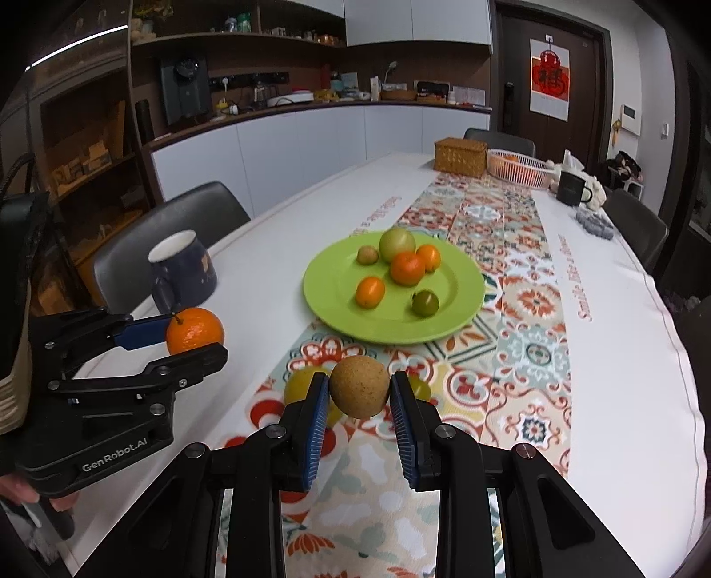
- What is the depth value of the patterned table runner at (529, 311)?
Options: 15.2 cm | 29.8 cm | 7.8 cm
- 29.8 cm
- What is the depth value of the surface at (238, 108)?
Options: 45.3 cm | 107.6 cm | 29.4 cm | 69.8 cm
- 107.6 cm
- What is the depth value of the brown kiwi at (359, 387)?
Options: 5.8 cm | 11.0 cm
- 11.0 cm
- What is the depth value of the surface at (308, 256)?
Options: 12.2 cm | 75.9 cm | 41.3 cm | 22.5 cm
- 41.3 cm
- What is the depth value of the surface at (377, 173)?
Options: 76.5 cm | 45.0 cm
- 76.5 cm
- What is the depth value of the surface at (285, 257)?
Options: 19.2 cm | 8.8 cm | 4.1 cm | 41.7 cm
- 41.7 cm
